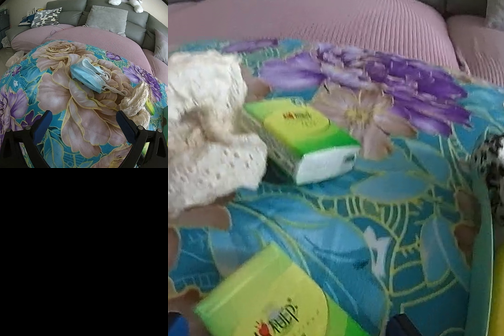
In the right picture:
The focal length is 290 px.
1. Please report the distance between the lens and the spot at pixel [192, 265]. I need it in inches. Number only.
5.0
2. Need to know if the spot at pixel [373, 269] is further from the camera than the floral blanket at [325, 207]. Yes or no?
No.
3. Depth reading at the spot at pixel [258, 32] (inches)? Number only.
15.3
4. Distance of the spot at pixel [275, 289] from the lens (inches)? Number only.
4.0
